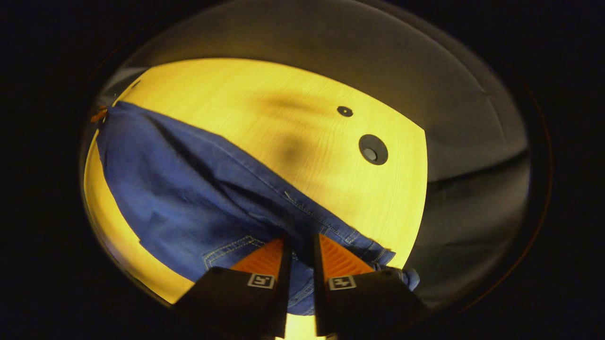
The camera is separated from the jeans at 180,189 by 13.3 cm.
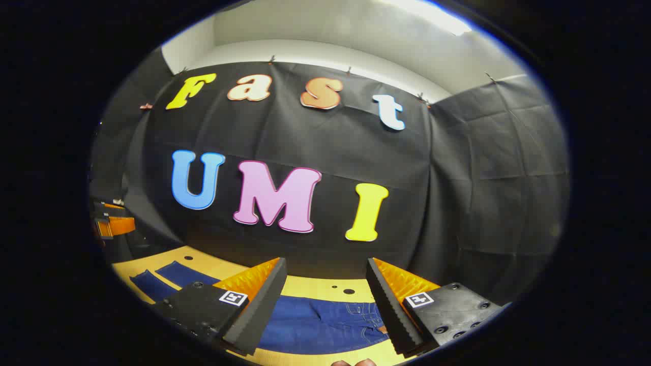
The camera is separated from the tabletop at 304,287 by 59.3 cm.
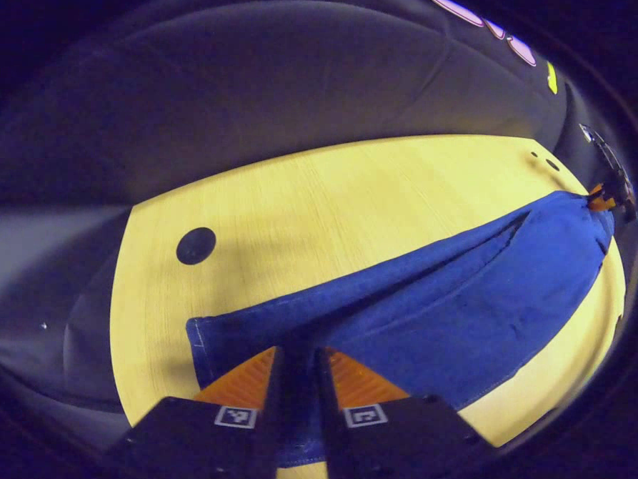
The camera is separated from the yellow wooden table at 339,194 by 26.8 cm.
